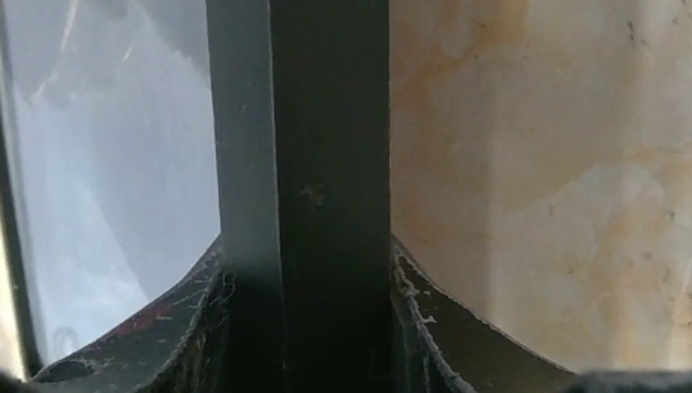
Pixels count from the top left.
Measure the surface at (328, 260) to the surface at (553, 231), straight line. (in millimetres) 80 millimetres
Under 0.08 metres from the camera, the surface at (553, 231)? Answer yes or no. no
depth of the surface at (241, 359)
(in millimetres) 84 millimetres
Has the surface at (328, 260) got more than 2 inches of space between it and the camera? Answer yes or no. yes
